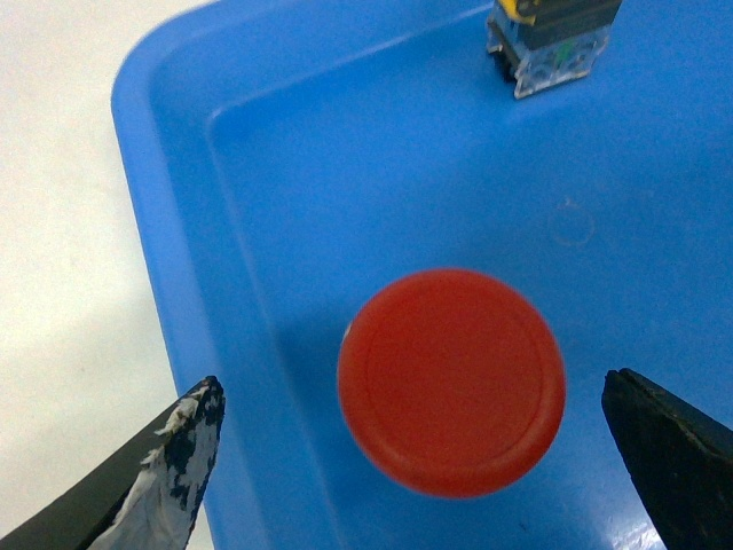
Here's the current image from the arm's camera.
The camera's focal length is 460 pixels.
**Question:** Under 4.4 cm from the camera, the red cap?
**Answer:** no

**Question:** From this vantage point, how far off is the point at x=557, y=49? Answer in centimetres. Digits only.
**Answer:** 16.4

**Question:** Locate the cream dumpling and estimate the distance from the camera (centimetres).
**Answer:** not in this picture

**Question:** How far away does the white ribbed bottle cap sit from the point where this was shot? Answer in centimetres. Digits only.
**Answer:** no white ribbed bottle cap in view

